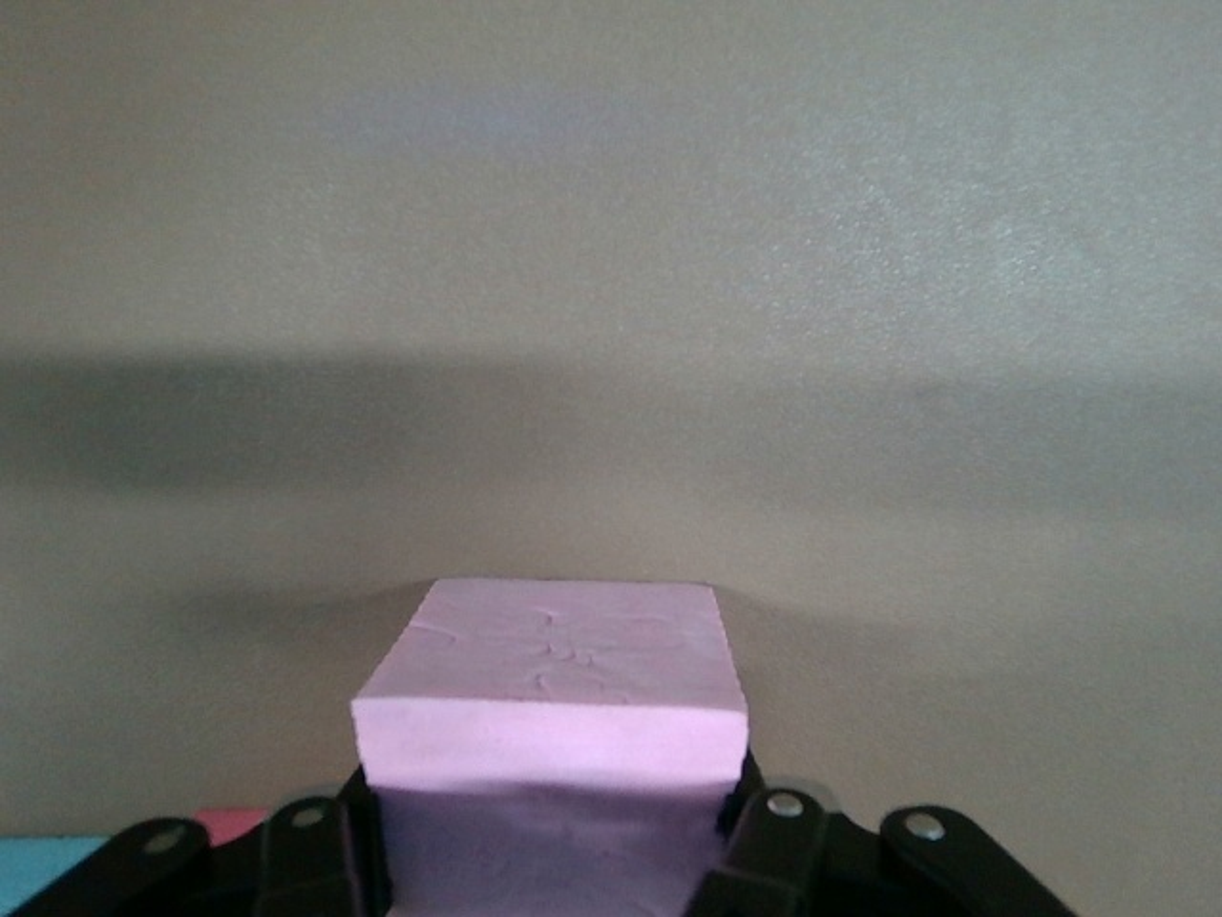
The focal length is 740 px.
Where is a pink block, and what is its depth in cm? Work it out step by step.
Pixel: (554, 726)
Edges: (359, 747), (745, 747)
Apparent size = 745 - 359 = 386 px
Actual size ≈ 6.1 cm
Depth = focal length · actual size / apparent size = 740 · 6.1 / 386 = 11.7 cm
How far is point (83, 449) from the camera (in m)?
0.17
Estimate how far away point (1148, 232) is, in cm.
15.6
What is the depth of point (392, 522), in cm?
17.0
